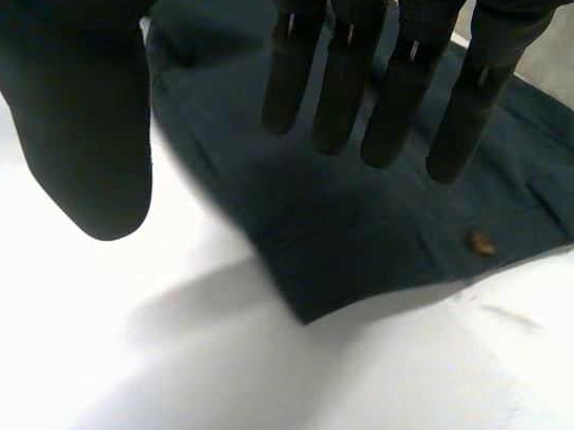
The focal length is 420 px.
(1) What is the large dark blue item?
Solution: It is a piece of fabric that looks like a garment.
(2) camera to the point at <376, 404> distance pls
Use cm.
Solution: approx. 18.4 cm
(3) The point at <172, 290> or the point at <397, 272>, which one's closer?
Solution: the point at <172, 290>
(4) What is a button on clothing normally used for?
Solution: It is used to fasten parts of the clothing together.
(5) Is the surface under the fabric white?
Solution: Yes, the surface under the fabric is white.
(6) distance from camera to the point at <398, 236>? Use cm.
Solution: approx. 25.2 cm
(7) Is it the point at <232, 248> or the small brown button at <478, 243> that's farther from the camera?
Solution: the small brown button at <478, 243>
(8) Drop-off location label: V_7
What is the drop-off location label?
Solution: The drop-off location label is V_7.
